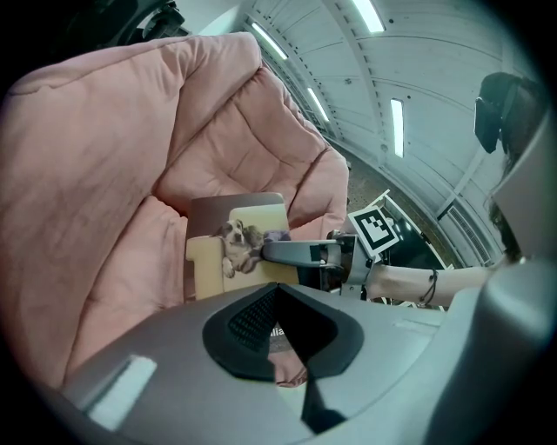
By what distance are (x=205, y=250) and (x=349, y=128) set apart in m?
4.892

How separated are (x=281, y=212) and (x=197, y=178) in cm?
20.9

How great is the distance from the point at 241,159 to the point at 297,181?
0.209 metres

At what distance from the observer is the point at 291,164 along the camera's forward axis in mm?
426

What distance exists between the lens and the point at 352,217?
6.38 inches

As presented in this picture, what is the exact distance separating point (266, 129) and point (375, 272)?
0.418 m

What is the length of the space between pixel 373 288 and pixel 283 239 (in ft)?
0.477

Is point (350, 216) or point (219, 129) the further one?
point (219, 129)

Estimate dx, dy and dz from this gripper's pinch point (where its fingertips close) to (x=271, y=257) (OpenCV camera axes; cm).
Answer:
(-1.6, -0.7, 4.8)

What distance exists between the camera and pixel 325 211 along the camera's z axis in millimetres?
432

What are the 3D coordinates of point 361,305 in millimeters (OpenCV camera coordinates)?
(52, 52, 64)

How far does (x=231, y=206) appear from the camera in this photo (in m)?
0.191

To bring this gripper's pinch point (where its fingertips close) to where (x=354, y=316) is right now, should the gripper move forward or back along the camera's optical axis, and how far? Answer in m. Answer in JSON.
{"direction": "back", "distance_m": 0.055}

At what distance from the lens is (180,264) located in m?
0.195

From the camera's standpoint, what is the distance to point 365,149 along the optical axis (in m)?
3.327

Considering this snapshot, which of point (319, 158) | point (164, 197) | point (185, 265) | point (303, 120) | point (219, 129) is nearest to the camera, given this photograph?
point (185, 265)

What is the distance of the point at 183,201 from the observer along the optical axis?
0.243m

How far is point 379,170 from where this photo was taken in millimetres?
3052

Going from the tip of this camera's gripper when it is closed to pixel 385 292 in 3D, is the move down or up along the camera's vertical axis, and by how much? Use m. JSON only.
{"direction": "down", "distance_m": 0.049}

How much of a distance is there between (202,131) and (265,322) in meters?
0.362

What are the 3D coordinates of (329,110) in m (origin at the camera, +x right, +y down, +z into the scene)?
(1.676, -3.540, 3.325)

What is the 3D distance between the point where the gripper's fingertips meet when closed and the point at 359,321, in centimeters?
6.9

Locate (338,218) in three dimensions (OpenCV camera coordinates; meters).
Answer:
(0.205, -0.007, 0.418)

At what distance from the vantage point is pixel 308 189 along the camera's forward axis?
0.449m

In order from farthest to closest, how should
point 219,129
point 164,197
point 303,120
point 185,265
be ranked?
point 303,120, point 219,129, point 164,197, point 185,265

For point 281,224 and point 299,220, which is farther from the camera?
point 299,220
